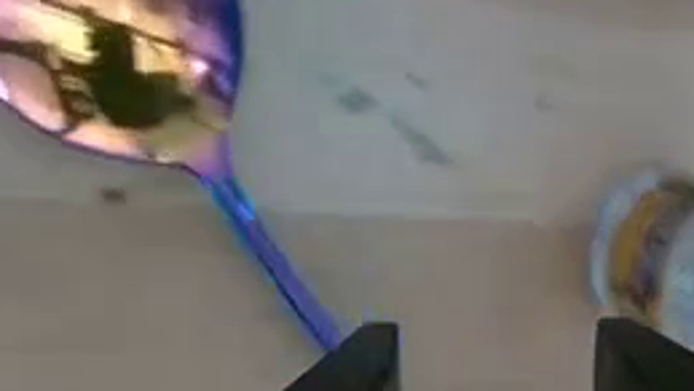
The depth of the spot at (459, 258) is 18.8 centimetres.
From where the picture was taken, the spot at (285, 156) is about 16.8 centimetres away.
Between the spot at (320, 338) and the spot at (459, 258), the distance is 3.5 centimetres.
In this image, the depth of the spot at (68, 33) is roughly 14.2 centimetres.
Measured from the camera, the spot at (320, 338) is 17.7 centimetres away.
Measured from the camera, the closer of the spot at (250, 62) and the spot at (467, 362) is the spot at (250, 62).
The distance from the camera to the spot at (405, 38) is 17.3 centimetres.
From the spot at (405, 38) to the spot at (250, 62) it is 3.2 centimetres.
